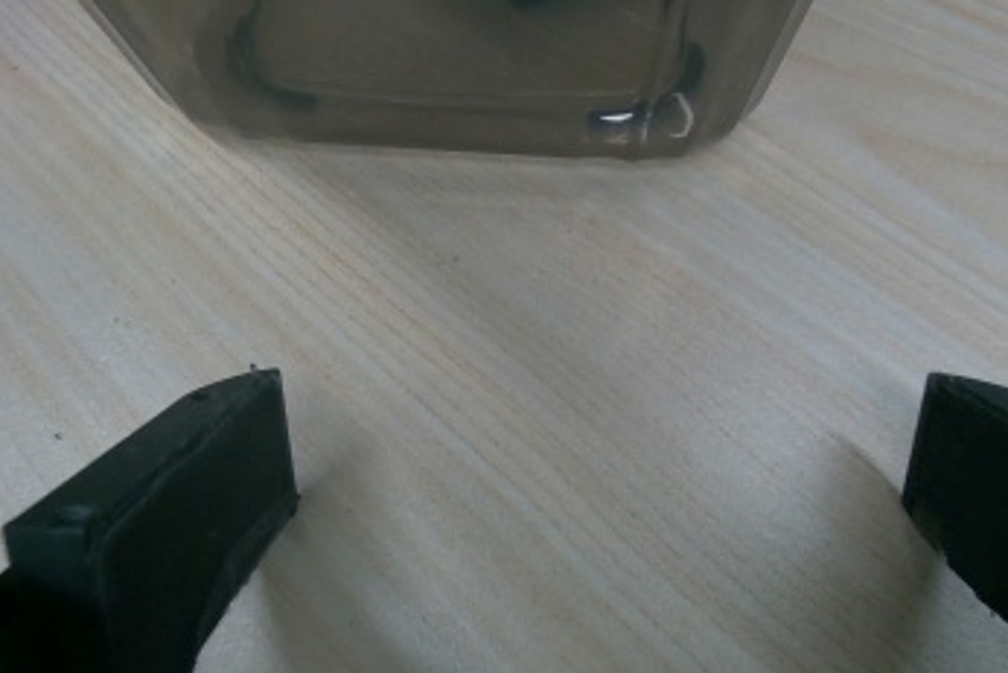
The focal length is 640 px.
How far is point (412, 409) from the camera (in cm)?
10.5
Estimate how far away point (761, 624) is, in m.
0.09
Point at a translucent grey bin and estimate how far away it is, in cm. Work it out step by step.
Position in the image: (621, 80)
Opposite edges: (152, 80), (767, 80)
Apparent size = 767 - 152 = 615 px
Actual size ≈ 13.5 cm
Distance from the camera = focal length · actual size / apparent size = 640 · 13.5 / 615 = 14.0 cm
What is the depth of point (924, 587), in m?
0.09
